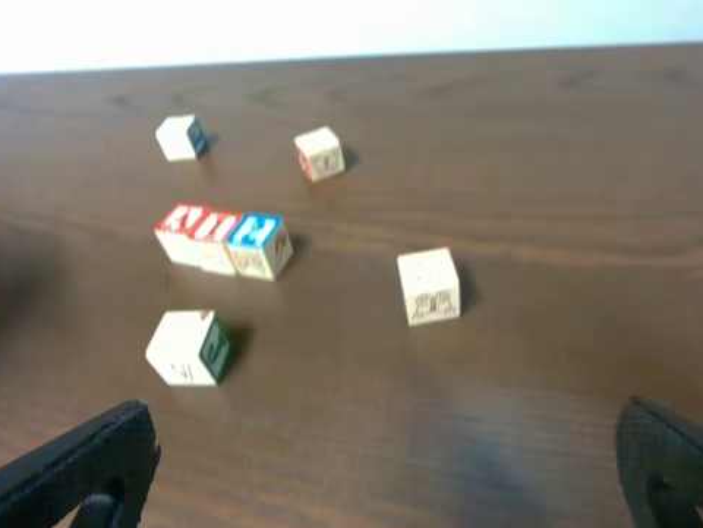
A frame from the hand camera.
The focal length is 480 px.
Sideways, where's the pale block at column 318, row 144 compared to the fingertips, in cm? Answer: Estimate: 5.0 centimeters to the left.
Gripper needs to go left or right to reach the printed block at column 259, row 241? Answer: That's left.
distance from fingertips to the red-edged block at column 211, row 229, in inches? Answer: Roughly 10.0 inches.
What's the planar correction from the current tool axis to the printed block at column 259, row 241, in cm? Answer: You'd move 7.6 centimeters to the left and 4.2 centimeters down.
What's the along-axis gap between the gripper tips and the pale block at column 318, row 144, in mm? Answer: Looks like 314 millimeters.
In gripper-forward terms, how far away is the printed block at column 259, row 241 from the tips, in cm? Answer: 20.8 centimeters in the pointing direction.
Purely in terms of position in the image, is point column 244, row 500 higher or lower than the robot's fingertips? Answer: In the image, point column 244, row 500 appears lower than the robot's fingertips.
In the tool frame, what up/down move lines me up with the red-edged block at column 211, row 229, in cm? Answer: Move the gripper 4.1 centimeters down.
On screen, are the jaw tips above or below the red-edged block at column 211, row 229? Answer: In the 2D image, the jaw tips are below the red-edged block at column 211, row 229.
